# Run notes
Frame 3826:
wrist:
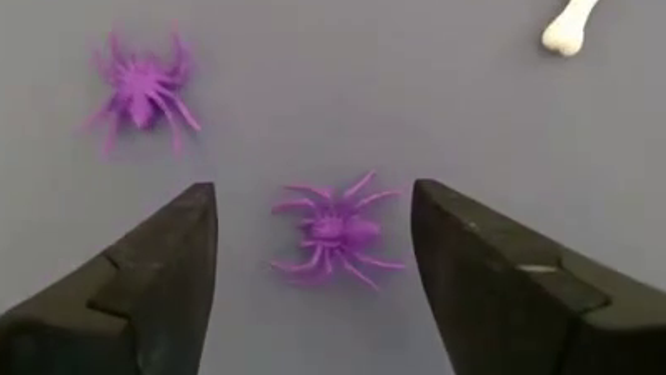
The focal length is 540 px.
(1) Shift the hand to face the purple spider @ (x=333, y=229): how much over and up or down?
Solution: right 0.2 inches and down 0.5 inches
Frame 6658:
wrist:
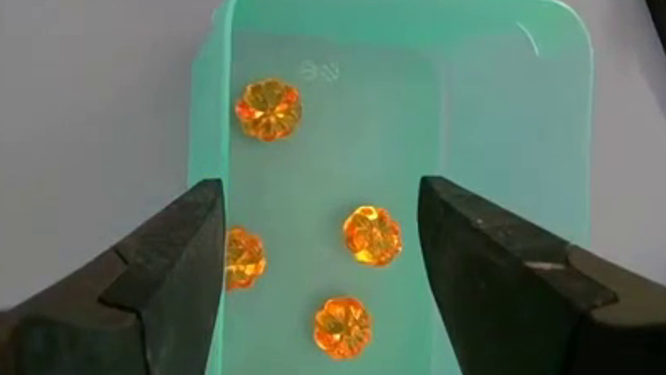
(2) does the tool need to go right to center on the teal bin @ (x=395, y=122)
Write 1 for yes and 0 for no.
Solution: 1
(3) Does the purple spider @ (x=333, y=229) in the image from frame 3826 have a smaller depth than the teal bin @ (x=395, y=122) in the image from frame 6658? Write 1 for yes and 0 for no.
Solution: 1
